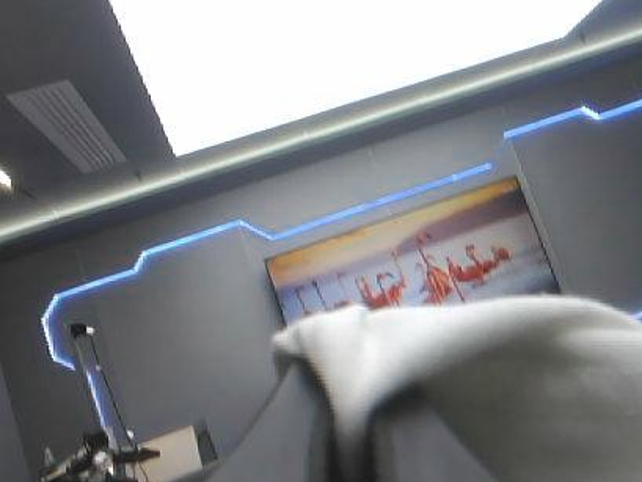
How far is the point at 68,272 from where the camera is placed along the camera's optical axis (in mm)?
3101

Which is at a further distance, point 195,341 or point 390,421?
point 195,341

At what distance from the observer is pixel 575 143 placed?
3267 mm

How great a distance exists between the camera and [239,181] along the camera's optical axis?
314.7 centimetres

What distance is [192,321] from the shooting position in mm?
3062

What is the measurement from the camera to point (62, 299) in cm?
307.7

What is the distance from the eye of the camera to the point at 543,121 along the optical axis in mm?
3286

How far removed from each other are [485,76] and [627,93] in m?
0.76

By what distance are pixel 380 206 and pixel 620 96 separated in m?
1.18

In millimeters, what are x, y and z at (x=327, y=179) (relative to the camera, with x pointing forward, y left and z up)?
(3198, -26, 254)

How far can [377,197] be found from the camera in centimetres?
319.3

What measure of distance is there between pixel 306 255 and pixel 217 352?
1.671 feet

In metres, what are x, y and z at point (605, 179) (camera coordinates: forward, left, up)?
(3.247, -1.201, 0.259)

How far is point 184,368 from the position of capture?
9.939ft

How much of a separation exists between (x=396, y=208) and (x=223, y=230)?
70.7cm

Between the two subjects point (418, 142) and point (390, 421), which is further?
point (418, 142)

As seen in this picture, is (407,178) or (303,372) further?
(407,178)

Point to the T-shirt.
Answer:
(605,380)
